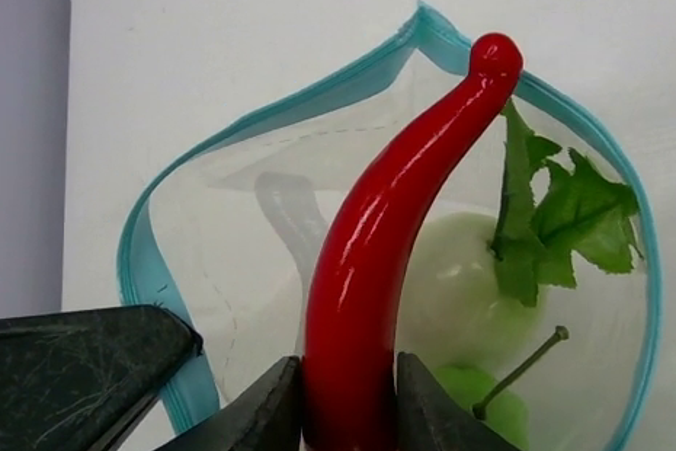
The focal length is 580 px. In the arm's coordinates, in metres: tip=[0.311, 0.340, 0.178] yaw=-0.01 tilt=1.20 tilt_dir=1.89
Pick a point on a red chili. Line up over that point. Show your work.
Red chili: at (352, 441)
Going straight down, the gripper lands at: (349, 371)
Offset right in the image ≈ 0.009 m
Offset up in the image ≈ -0.018 m
Image right, in the arm's axes = (cos(yaw), sin(yaw)) = (cos(-0.01), sin(-0.01)) = (1.000, -0.010)
Image up, in the arm's axes = (-sin(yaw), cos(yaw)) = (0.010, 1.000)
Move = offset right × image right + offset up × image up = 0.009 × (1.000, -0.010) + (-0.018) × (0.010, 1.000) = (0.009, -0.018) m
New position = tip + move = (0.311, 0.340) + (0.009, -0.018) = (0.320, 0.322) m
Distance to move = √(0.009² + (-0.018)²) = 0.02012 m
Lined up before moving (within 0.02 m)? 0.02012 ≥ 0.02, so no
